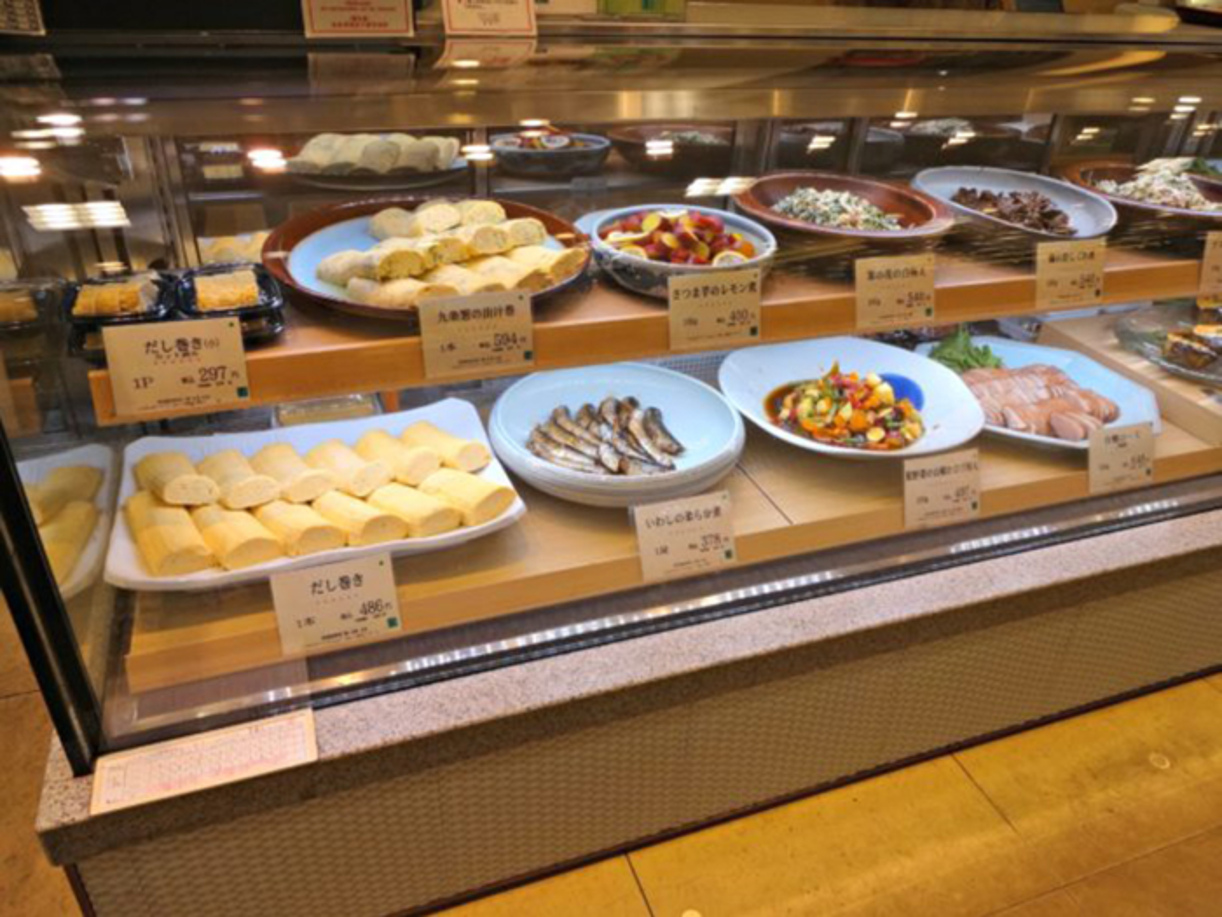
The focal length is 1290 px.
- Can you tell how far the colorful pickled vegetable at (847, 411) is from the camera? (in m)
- 1.58 meters.
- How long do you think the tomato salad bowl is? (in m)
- 0.18 meters.
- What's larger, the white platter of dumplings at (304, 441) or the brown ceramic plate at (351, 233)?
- The white platter of dumplings.
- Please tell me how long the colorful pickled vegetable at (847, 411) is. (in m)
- 0.20 meters.
